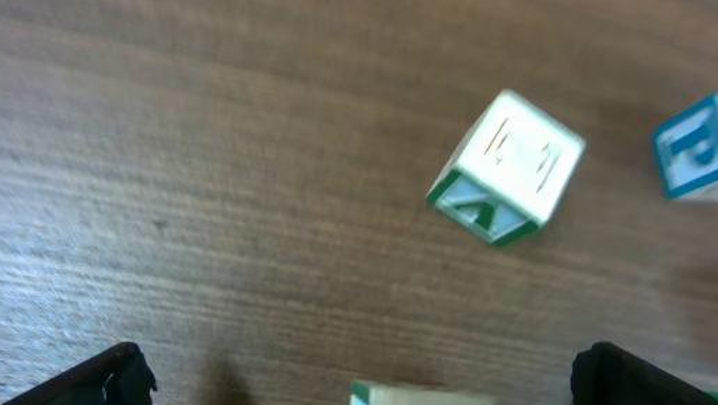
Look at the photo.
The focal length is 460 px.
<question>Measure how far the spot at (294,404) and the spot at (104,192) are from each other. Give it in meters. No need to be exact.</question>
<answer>0.09 m.</answer>
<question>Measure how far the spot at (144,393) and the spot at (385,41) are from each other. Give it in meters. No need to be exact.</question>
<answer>0.14 m.</answer>
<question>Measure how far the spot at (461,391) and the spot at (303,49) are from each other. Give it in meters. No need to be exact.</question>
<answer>0.13 m.</answer>
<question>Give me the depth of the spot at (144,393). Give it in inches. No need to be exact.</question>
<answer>4 in.</answer>
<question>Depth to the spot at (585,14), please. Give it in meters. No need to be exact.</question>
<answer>0.20 m.</answer>
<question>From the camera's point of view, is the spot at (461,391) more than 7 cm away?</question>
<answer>Yes.</answer>
